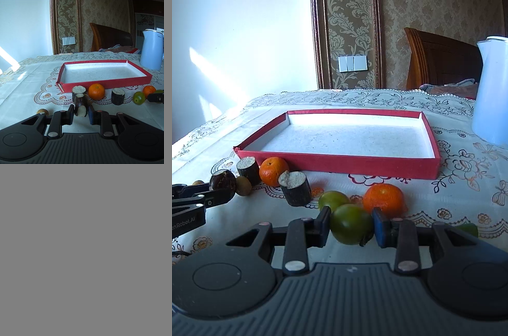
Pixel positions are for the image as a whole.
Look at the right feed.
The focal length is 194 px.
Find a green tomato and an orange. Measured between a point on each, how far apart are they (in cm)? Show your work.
Green tomato: at (350, 227), depth ≈ 12.2 cm
Orange: at (383, 197), depth ≈ 18.6 cm
Gap in the image plane ≈ 3.3 cm
Depth gap = 18.6 − 12.2 = 6.4 cm
Total distance = √(gap in the image plane² + depth gap²) = √(3.3² + 6.4²) = 7.2 cm
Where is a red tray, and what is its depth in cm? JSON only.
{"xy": [337, 165], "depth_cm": 26.1}
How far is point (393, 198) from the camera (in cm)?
18.4
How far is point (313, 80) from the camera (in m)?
0.971
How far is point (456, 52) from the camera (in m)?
1.216
